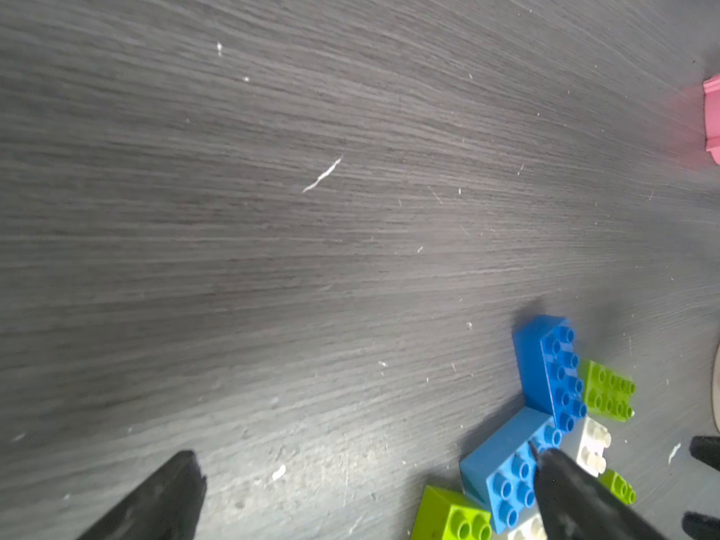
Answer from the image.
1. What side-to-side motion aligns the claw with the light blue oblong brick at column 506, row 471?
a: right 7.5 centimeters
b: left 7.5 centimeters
a: right 7.5 centimeters
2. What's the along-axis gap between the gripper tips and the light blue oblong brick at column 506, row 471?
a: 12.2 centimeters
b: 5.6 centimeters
b: 5.6 centimeters
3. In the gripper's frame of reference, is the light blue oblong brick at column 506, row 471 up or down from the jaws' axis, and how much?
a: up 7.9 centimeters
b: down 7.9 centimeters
b: down 7.9 centimeters
